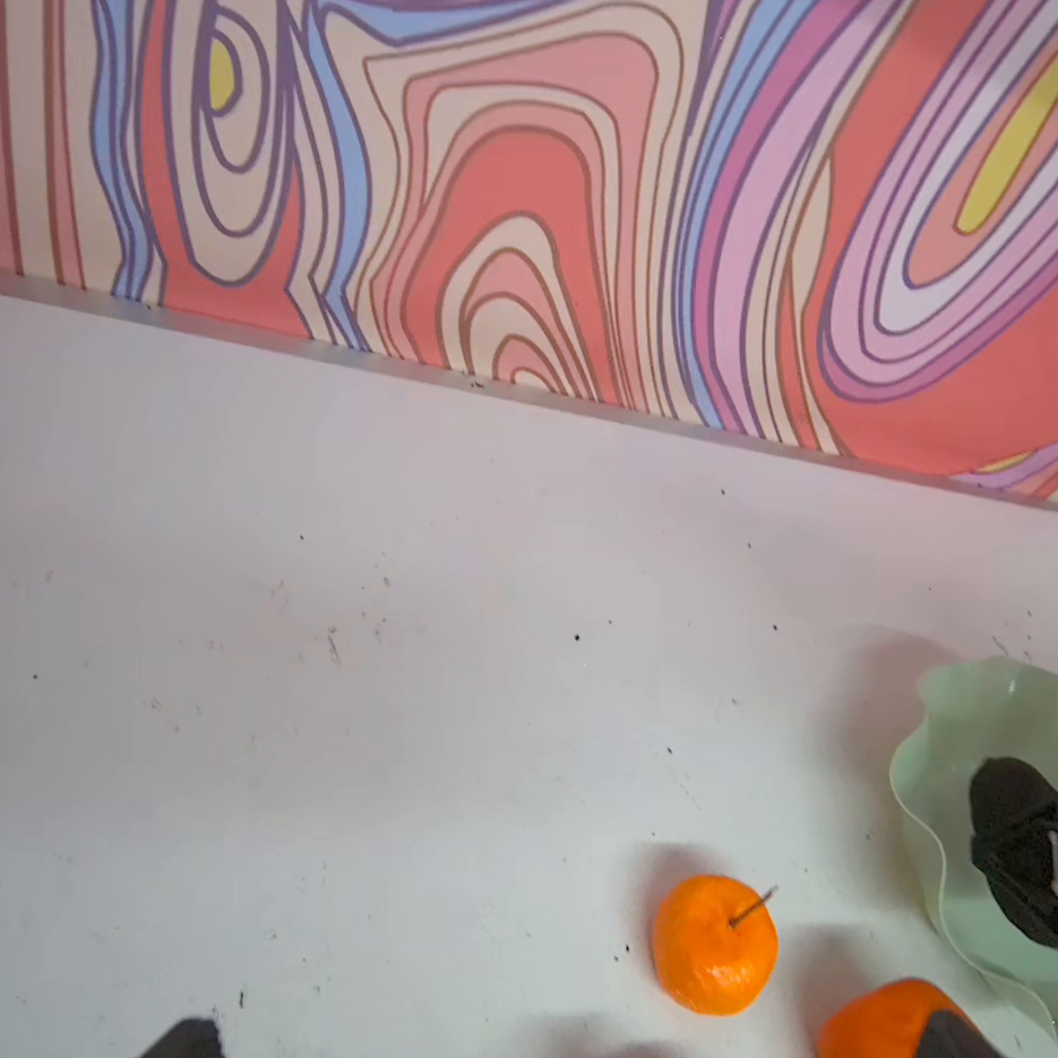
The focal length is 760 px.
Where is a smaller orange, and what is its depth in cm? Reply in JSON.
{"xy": [713, 936], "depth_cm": 34.9}
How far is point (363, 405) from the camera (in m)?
0.50
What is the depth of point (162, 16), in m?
0.39
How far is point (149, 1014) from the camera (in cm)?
30.0
